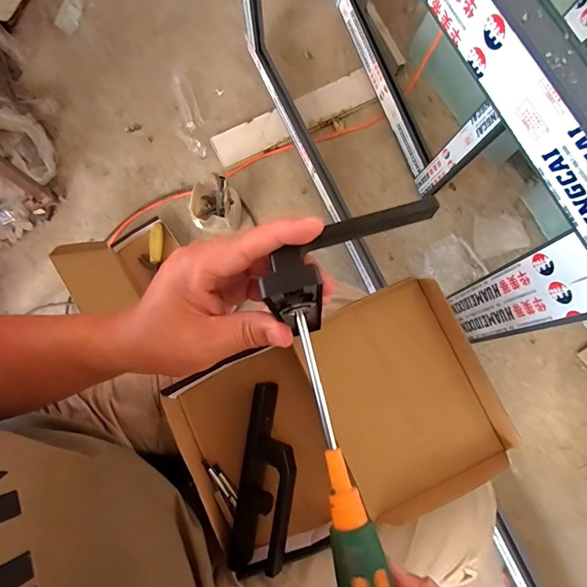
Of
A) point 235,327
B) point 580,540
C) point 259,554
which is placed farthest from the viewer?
point 580,540

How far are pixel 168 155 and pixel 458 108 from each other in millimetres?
822

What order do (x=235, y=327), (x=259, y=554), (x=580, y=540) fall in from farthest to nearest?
1. (x=580, y=540)
2. (x=259, y=554)
3. (x=235, y=327)

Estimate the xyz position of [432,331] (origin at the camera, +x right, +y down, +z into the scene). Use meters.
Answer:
(0.139, 0.038, 0.374)

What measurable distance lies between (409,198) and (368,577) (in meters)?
0.917

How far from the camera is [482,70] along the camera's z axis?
1.064 feet

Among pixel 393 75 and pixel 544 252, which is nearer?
pixel 544 252

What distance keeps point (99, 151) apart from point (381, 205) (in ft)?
2.636

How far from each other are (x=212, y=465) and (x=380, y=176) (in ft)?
2.816

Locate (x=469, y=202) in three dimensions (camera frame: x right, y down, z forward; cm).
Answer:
(47.1, -24.3, 100.3)

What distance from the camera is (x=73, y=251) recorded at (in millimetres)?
889

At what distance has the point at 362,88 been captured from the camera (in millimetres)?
1059

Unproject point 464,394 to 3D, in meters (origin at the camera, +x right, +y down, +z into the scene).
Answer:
(0.165, 0.097, 0.360)

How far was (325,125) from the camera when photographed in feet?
3.423

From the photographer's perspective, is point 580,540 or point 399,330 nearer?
point 399,330

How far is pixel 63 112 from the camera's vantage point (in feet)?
3.520

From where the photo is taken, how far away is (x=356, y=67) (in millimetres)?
1071

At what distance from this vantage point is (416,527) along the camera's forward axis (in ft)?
1.185

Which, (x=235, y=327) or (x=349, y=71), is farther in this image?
(x=349, y=71)

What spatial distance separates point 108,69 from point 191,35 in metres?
0.277

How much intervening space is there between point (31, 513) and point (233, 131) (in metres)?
0.988

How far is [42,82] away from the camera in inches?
43.69

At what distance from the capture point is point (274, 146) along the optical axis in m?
1.031
